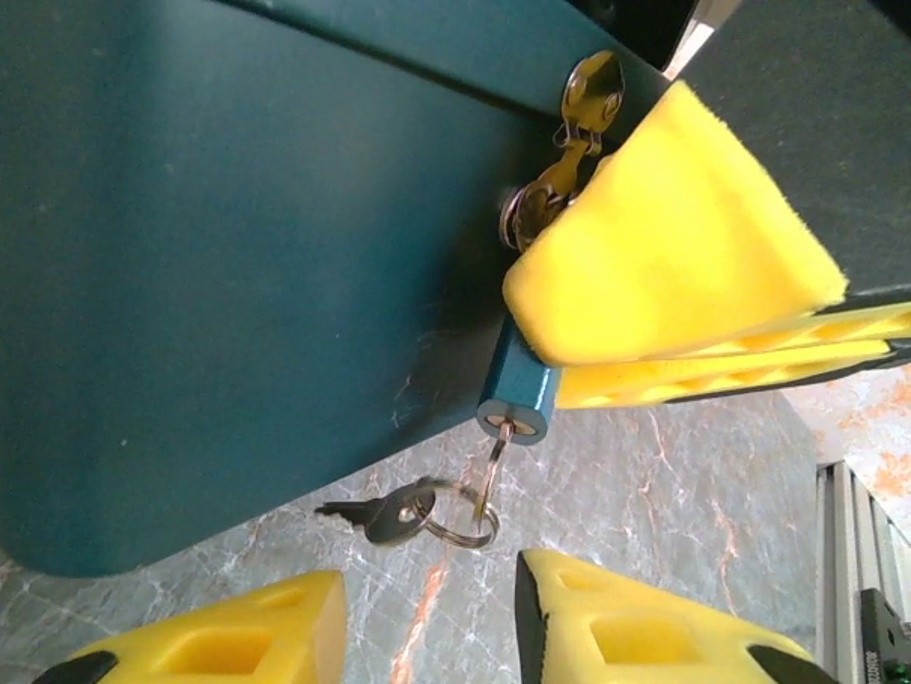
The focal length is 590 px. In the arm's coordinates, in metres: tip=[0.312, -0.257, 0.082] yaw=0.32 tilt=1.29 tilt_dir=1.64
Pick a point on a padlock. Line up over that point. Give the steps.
Padlock: at (518, 395)
Going straight down, the gripper lands at: (230, 678)
Gap right in the image: about -0.009 m, after correcting for the viewing angle (in raw pixels, the point is right of the landing spot)
Gap up in the image: about 0.014 m
Image right, in the arm's axes = (cos(yaw), sin(yaw)) = (cos(0.32), sin(0.32)) = (0.949, 0.315)
Image up, in the arm's axes = (-sin(yaw), cos(yaw)) = (-0.315, 0.949)
Move = gap right * image right + gap up * image up = -0.009 * (0.949, 0.315) + 0.014 * (-0.315, 0.949) = (-0.013, 0.010) m
Target = tip + move = (0.312, -0.257) + (-0.013, 0.010) = (0.299, -0.247) m
Length of the move = sqrt((-0.013)^2 + 0.010^2) = 0.016 m
Lined up before moving (within 0.02 m)? 0.016 < 0.02, so yes
